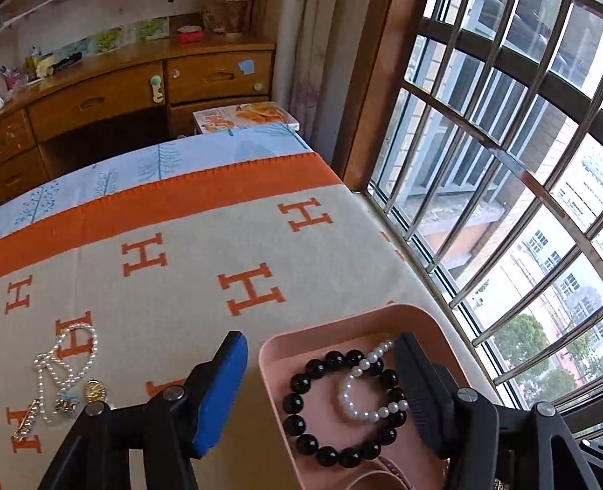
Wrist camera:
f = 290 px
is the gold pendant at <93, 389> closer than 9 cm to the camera no
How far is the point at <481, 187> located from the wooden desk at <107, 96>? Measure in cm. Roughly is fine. 104 cm
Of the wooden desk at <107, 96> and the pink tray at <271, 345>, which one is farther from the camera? the wooden desk
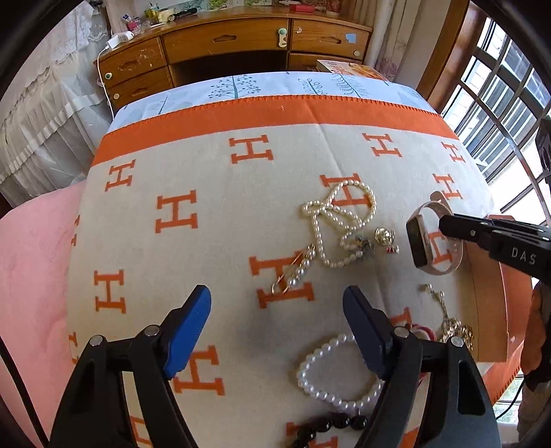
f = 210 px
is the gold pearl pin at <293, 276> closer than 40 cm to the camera yes
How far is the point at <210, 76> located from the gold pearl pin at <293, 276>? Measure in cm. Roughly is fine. 97 cm
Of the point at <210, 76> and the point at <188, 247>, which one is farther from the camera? the point at <210, 76>
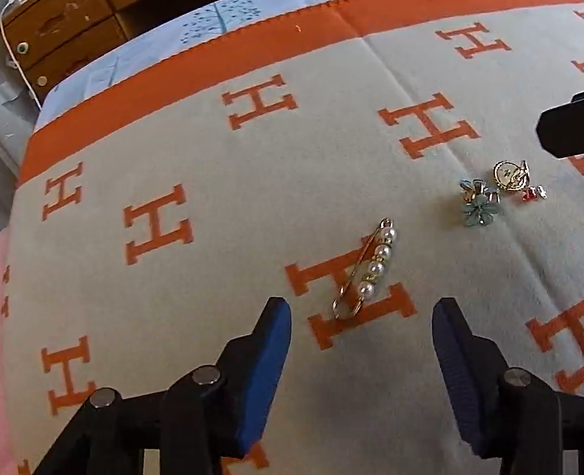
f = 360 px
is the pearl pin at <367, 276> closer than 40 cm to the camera yes
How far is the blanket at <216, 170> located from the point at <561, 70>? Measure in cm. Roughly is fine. 26 cm
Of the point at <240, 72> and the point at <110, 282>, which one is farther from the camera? the point at <240, 72>
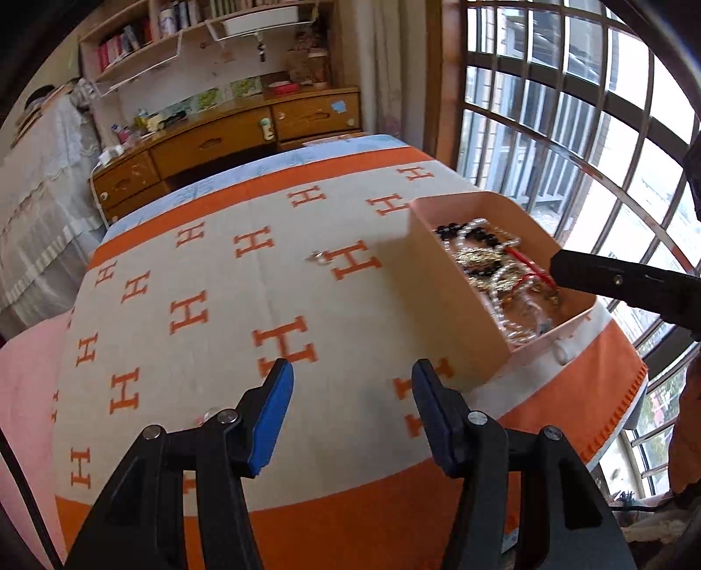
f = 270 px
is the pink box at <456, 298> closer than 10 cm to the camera no
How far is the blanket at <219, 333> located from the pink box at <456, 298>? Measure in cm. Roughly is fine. 20 cm
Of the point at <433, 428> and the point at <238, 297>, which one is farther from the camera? the point at <238, 297>
